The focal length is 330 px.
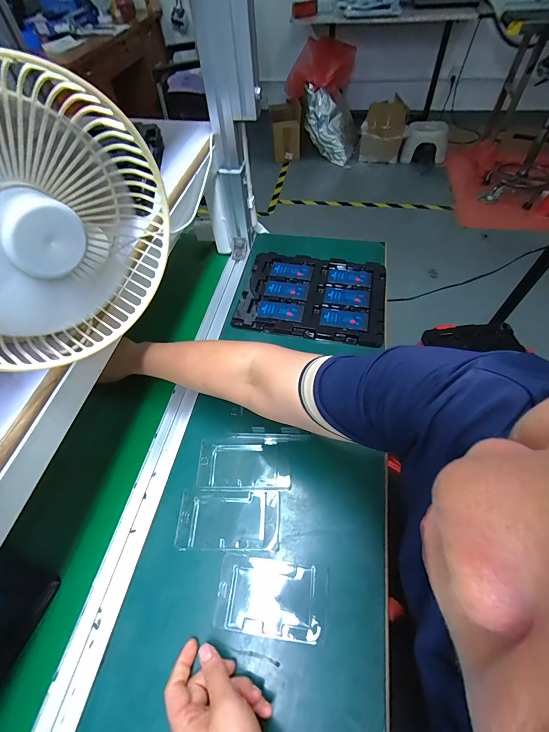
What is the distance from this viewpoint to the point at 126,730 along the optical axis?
31.8 centimetres

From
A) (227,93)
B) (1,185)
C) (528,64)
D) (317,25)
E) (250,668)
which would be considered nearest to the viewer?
(1,185)

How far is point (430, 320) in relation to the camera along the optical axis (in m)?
1.224

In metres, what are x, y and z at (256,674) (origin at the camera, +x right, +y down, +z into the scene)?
(-0.019, 0.320, 0.345)

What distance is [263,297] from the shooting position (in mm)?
658

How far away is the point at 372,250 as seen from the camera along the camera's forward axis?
29.40 inches

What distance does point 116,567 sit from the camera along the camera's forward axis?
1.349ft

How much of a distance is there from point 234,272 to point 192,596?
568 millimetres

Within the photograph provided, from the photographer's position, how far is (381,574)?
0.393m

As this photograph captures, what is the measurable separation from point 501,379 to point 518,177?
232.6 cm

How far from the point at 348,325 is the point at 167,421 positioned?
1.151 feet

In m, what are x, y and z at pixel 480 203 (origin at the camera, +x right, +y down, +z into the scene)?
(1.193, -0.938, 1.918)

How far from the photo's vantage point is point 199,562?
0.401m

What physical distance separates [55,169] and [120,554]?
424mm

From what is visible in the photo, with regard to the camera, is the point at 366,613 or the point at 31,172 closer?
the point at 31,172

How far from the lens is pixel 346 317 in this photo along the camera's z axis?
24.26 inches

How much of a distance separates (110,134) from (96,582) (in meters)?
0.470

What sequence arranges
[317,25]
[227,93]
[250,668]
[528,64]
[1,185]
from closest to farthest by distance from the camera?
[1,185]
[250,668]
[227,93]
[528,64]
[317,25]

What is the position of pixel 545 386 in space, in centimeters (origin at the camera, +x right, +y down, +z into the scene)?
(16.4, 1.2, 20.1)

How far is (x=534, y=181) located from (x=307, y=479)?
2385 mm

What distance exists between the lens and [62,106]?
0.754 feet

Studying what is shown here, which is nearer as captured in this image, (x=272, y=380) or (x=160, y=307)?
(x=272, y=380)

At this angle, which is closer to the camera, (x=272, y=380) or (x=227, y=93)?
(x=272, y=380)
